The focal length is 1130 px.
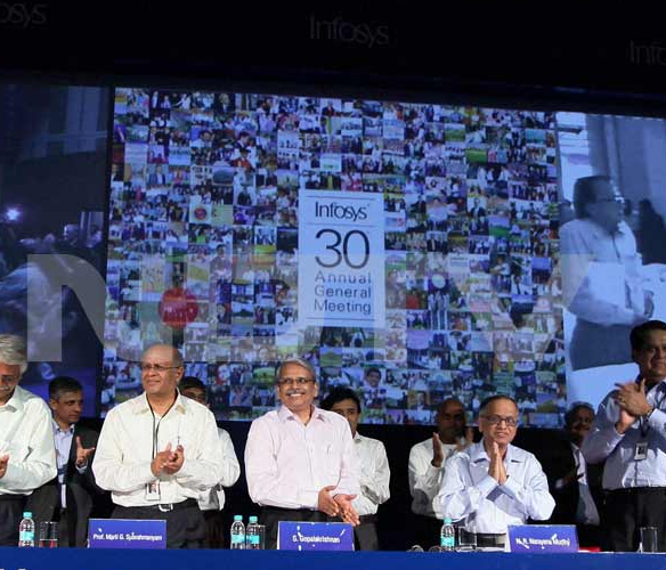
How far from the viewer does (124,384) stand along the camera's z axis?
577 centimetres

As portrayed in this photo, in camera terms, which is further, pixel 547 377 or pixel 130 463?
pixel 547 377

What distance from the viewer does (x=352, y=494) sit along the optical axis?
4.18 metres

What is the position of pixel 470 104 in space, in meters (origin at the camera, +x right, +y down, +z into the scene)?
(0.75, -0.99, 6.22)

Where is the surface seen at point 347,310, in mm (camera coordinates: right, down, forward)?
(75, 136, 6013)

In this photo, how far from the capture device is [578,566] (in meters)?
3.10

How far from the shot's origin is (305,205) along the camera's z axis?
6047mm

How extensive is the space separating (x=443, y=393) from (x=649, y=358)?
1.75 metres

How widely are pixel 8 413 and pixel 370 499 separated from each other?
75.4 inches

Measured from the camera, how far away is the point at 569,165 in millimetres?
6269

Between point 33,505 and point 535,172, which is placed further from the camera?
point 535,172

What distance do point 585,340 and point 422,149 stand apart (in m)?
1.35

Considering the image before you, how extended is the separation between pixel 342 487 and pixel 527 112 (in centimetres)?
284

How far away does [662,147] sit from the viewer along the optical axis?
6.39 metres

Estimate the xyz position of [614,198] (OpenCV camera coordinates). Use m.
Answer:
(1.55, -0.47, 6.28)

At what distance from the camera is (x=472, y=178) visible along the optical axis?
6.18 meters

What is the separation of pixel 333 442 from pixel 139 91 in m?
2.54

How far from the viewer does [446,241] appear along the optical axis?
6124 mm

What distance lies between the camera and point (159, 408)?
13.6ft

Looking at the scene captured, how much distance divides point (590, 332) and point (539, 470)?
75.5 inches

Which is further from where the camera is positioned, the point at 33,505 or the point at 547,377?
the point at 547,377
